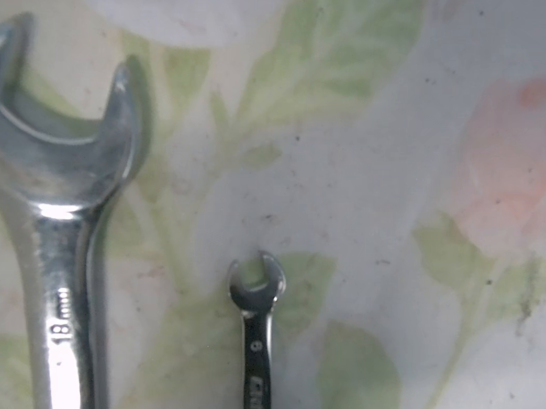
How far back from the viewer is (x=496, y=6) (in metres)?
0.099

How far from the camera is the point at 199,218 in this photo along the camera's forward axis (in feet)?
0.285

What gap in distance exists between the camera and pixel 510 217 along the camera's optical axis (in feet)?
0.357

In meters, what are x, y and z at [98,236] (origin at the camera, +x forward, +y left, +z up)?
(0.081, 0.041, -0.007)

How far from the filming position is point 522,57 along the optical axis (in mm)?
103

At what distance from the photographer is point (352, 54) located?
9.1cm

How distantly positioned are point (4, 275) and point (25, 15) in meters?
0.053

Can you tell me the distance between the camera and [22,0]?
7.3 centimetres

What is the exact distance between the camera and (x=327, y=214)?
95mm

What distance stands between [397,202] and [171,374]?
0.075 meters

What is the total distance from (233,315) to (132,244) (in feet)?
0.102

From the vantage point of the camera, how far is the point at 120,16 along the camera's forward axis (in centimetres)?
7.8

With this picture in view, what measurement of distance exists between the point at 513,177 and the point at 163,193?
99mm

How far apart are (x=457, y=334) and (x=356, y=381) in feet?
0.115

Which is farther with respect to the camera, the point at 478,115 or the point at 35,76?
the point at 478,115

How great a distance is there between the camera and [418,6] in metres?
0.094

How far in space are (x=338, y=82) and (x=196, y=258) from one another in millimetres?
54

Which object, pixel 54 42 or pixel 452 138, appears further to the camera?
pixel 452 138

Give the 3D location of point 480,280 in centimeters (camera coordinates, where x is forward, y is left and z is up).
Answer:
(10.9, -6.3, -2.2)

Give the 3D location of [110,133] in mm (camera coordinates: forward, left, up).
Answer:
(79, 37, 15)

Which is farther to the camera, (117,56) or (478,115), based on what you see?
(478,115)
